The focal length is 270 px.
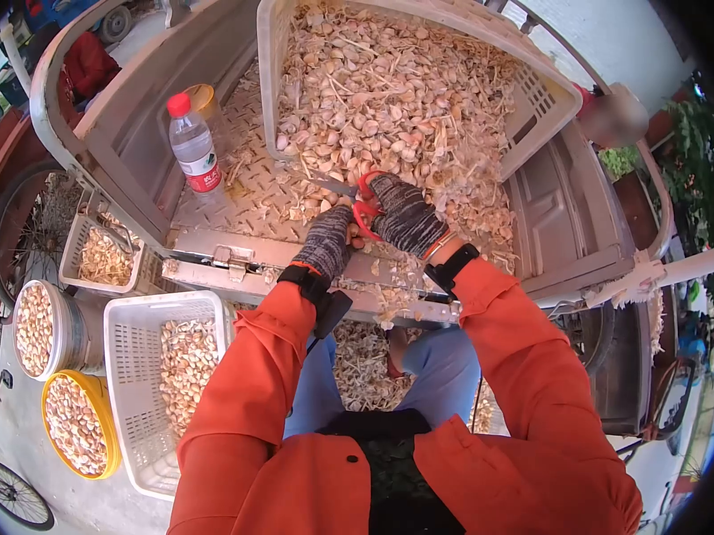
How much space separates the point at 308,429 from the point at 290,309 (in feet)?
0.825

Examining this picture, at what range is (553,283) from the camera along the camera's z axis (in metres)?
0.472

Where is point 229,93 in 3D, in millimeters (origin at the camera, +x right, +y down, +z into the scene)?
(-309, -442, 534)

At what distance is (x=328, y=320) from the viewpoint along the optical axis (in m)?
0.358

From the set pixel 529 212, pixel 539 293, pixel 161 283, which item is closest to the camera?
pixel 539 293

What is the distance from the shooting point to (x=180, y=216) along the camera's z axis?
42.7cm

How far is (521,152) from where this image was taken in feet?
1.599

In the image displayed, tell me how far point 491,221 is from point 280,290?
486mm

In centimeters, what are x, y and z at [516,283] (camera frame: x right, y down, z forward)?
(19.8, 1.9, 29.7)

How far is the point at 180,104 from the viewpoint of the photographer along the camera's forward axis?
0.824 feet

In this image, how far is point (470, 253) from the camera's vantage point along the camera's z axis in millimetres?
329

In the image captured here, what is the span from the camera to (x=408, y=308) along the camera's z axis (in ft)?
1.614

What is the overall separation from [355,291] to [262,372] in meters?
0.259

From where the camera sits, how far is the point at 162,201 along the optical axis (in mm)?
397

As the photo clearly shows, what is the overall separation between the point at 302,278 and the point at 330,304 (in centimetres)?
6.0

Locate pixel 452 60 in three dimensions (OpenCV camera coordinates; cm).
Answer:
(22.6, -46.7, 46.1)

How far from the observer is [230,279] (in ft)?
1.433

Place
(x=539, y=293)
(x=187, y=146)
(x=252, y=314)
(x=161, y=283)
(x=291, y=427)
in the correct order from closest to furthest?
(x=252, y=314)
(x=187, y=146)
(x=291, y=427)
(x=539, y=293)
(x=161, y=283)

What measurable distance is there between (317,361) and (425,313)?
21.6 cm

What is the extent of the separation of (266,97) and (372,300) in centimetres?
39.0

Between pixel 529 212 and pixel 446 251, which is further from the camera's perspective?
pixel 529 212

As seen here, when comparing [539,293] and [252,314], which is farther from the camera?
[539,293]

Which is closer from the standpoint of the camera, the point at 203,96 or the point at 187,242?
the point at 203,96
